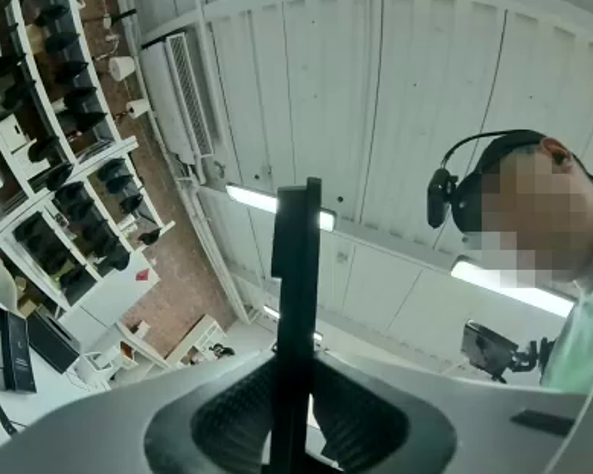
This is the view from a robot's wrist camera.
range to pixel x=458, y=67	1.1 metres
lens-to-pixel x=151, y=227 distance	2.6 metres
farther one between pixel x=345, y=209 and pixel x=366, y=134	pixel x=345, y=209
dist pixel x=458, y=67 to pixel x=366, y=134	0.8 metres
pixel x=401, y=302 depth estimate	2.7 metres
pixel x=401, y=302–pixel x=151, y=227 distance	3.3 metres
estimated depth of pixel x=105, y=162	1.6 metres
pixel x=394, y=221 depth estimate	2.1 metres
